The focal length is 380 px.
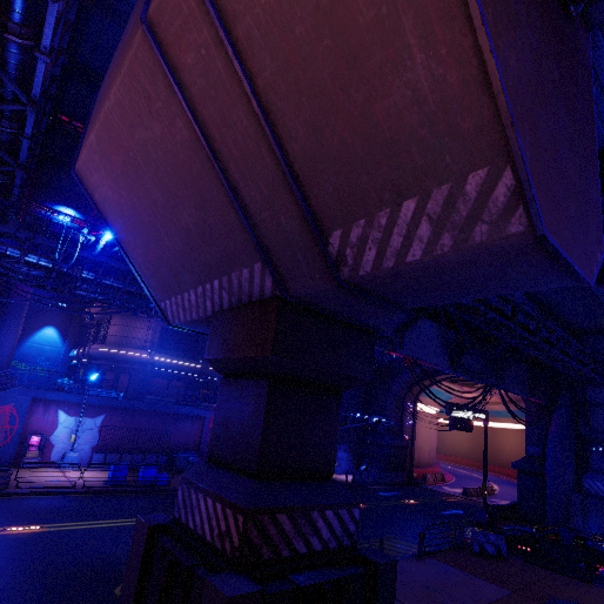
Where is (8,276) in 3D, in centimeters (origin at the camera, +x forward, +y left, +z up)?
(2007, 1551, 128)

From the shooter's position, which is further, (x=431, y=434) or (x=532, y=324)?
(x=431, y=434)

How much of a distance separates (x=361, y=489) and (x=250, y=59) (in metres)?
32.8

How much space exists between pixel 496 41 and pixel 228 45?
3.37m

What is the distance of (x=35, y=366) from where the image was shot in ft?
130

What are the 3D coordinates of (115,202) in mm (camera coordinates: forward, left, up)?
(9728, 4733, 2490)

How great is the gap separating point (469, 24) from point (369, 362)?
6465 mm

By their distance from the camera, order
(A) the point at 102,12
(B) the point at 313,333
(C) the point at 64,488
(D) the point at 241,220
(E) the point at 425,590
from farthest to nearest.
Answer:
1. (C) the point at 64,488
2. (A) the point at 102,12
3. (E) the point at 425,590
4. (B) the point at 313,333
5. (D) the point at 241,220

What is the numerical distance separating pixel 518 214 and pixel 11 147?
19231 mm

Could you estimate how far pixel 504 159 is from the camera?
3807 millimetres

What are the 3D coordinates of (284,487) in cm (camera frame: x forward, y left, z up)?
(706, 33, -358)

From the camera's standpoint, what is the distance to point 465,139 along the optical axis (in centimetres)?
395

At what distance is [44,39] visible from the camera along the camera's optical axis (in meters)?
10.4

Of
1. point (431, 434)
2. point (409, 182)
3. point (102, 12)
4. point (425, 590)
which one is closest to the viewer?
point (409, 182)

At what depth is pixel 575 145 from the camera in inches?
199

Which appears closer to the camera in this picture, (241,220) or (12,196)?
(241,220)

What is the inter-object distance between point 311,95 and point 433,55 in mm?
1556

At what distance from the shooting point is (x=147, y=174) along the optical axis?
814 cm

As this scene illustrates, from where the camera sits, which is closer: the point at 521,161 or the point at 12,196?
the point at 521,161

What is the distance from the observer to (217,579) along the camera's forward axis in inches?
218

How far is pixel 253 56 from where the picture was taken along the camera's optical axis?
5.12 m

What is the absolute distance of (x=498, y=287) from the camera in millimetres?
5355

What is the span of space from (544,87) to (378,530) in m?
21.3
